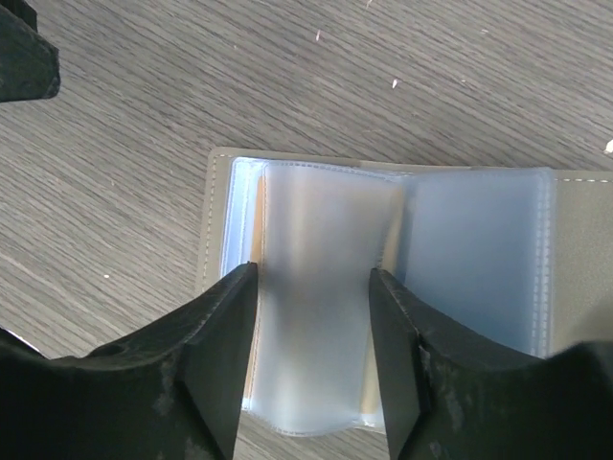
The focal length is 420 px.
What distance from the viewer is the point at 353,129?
0.157 meters

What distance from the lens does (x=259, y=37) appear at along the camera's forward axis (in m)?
0.161

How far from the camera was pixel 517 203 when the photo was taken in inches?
5.05

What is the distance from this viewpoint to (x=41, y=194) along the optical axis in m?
0.179

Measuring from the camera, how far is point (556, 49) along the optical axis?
145 millimetres

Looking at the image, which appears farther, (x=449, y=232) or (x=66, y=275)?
(x=66, y=275)

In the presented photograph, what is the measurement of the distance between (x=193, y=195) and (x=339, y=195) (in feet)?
0.200

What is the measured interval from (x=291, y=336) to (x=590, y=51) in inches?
5.85

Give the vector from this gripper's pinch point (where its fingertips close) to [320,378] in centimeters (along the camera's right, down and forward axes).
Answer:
(0.4, 3.8, 0.5)

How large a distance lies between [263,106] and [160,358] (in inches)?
4.58

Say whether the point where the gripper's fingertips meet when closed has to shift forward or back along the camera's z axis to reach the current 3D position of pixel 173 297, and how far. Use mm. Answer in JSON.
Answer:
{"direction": "forward", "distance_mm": 23}

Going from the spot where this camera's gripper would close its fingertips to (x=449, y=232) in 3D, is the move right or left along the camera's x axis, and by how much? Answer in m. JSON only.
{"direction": "right", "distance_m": 0.047}

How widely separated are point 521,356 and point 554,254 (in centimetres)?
8.2

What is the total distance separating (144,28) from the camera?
169 mm

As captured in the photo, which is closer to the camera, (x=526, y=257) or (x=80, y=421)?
(x=80, y=421)

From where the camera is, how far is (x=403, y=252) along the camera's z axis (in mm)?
146

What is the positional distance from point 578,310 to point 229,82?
15.7 centimetres

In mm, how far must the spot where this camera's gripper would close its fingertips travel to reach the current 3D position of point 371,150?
53

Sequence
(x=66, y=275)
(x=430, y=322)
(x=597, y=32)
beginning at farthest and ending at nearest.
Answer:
(x=66, y=275) → (x=597, y=32) → (x=430, y=322)

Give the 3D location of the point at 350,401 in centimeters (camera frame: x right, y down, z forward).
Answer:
(1.7, 6.5, 15.6)

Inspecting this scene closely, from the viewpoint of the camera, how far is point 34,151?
0.587ft

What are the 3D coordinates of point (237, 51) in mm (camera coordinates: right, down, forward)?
(-27, -70, 163)

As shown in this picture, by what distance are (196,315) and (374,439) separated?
0.104 m

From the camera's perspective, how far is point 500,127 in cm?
14.9

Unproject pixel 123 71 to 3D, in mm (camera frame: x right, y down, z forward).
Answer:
(-75, -65, 171)

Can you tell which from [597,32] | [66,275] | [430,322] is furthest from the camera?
[66,275]
